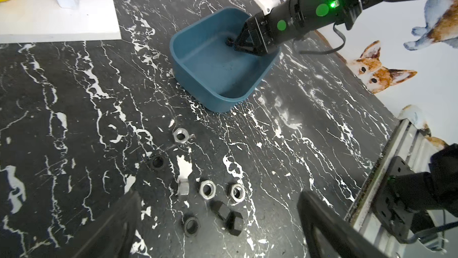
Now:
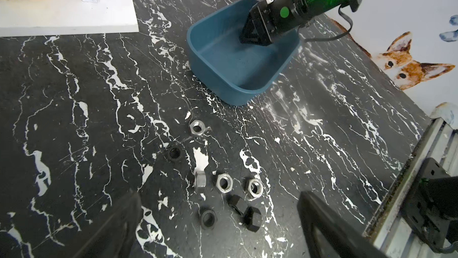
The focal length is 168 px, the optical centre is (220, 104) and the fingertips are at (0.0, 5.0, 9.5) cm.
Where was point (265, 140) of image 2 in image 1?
[248, 145]
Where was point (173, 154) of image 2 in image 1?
[156, 163]
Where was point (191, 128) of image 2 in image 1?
[175, 136]
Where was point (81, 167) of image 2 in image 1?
[59, 181]
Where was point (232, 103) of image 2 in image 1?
[215, 110]
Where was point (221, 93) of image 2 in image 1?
[205, 101]
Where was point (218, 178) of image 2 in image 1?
[202, 185]
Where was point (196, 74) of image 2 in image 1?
[179, 82]
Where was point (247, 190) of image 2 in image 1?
[229, 196]
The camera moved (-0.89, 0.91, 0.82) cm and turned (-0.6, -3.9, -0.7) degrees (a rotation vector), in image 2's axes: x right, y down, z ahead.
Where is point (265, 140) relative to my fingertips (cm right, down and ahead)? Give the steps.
Same point in image 1: (248, 145)
Lens distortion: small
Without the rotation = (248, 145) rotated by (0.6, 3.9, 0.7) degrees = (259, 144)
Shift in x = 259 − 265 = -6 px, too small to triangulate
Depth ≈ 29.9 cm
Right of the camera ≈ 8.1 cm
Down from the camera ≈ 5.9 cm
Offset = (right, down, depth) − fingertips = (8.1, 5.9, 29.9) − (0.0, 5.0, 9.5) = (8.1, 0.9, 20.4) cm
Would the fingertips close on that exact spot? no
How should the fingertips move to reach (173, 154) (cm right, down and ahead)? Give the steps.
Same point in image 1: (156, 163)
Lens distortion: small
Without the rotation = (156, 163) rotated by (0.6, 3.9, 0.7) degrees = (168, 159)
Shift in x = 168 − 173 = -5 px, too small to triangulate
Depth ≈ 24.5 cm
Right of the camera ≈ -6.8 cm
Down from the camera ≈ 6.8 cm
Offset = (right, down, depth) − fingertips = (-6.8, 6.8, 24.5) − (0.0, 5.0, 9.5) = (-6.8, 1.8, 15.0) cm
Would the fingertips close on that exact spot? no
